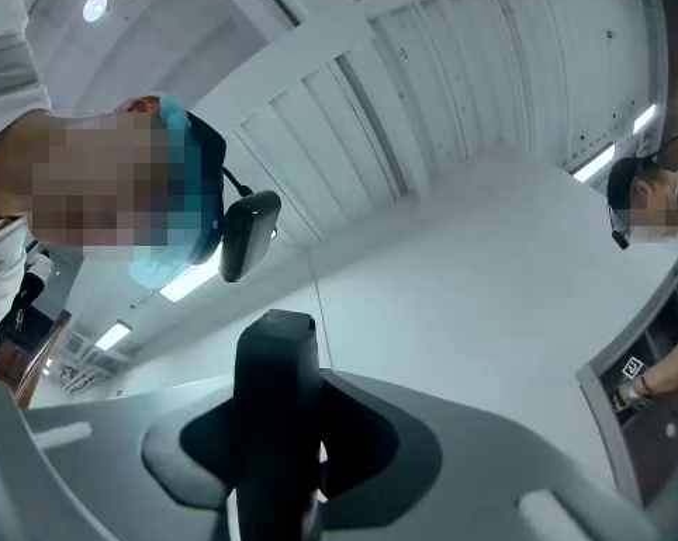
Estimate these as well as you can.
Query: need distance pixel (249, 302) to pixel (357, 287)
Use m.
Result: 1.08 meters
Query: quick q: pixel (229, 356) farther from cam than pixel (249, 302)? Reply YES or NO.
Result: NO
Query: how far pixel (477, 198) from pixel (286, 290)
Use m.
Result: 1.60 meters
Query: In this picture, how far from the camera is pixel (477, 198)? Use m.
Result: 1.37 meters
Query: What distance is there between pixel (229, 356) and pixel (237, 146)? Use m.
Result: 1.63 meters
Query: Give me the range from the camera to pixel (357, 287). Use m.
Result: 1.41 meters
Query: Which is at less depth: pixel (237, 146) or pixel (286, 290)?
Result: Pixel (237, 146)
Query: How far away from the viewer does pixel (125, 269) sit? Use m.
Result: 1.56 meters
